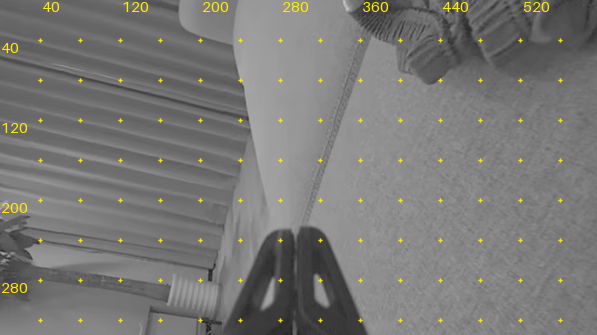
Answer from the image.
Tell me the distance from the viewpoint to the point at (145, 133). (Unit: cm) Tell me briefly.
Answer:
The camera is 382 cm from the point at (145, 133).
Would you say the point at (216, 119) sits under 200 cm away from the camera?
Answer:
nope
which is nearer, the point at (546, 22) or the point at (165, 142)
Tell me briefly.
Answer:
It's the point at (546, 22).
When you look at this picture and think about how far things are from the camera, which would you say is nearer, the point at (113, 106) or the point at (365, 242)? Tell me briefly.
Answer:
That's the point at (365, 242).
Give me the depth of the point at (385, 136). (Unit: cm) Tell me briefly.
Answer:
It's about 31 cm away.
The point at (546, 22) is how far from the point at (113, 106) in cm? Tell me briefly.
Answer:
Roughly 386 cm in a straight line.
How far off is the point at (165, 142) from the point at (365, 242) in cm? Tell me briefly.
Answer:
374 cm or so.
